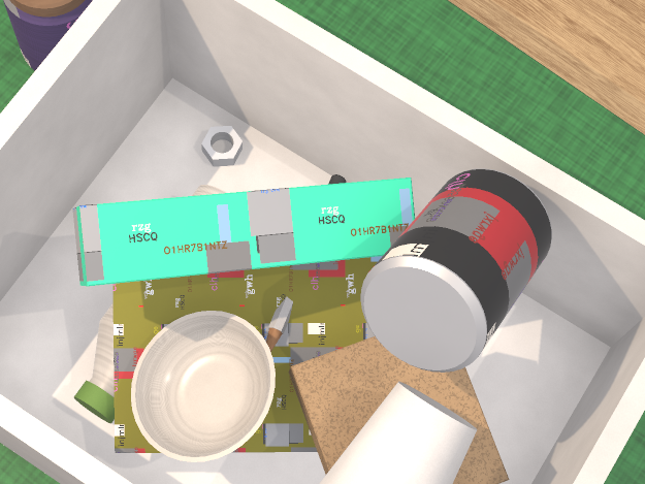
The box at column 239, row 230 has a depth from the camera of 0.711 m.
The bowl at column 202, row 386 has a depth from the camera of 0.773 m.
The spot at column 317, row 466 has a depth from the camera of 0.831 m.
